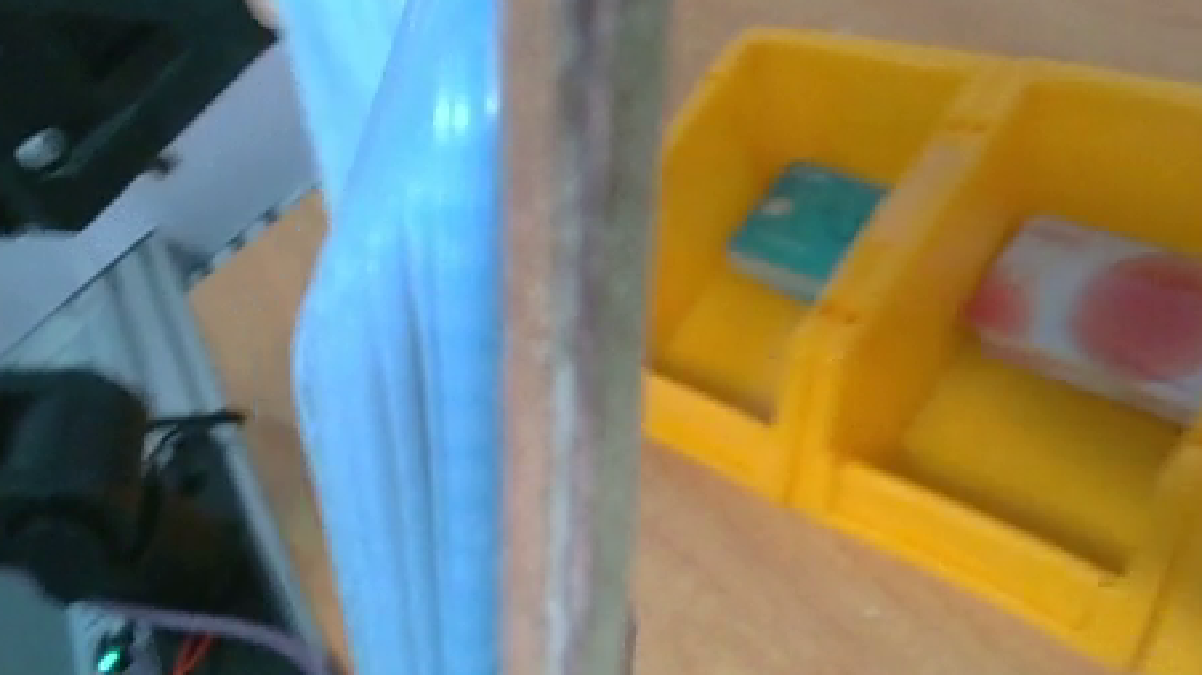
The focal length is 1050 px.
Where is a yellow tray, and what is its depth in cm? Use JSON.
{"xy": [1190, 554], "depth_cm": 28.0}
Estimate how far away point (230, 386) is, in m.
0.62
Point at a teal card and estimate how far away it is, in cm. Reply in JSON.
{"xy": [799, 235], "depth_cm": 45.7}
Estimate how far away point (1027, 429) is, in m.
0.38
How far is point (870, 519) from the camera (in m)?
0.36
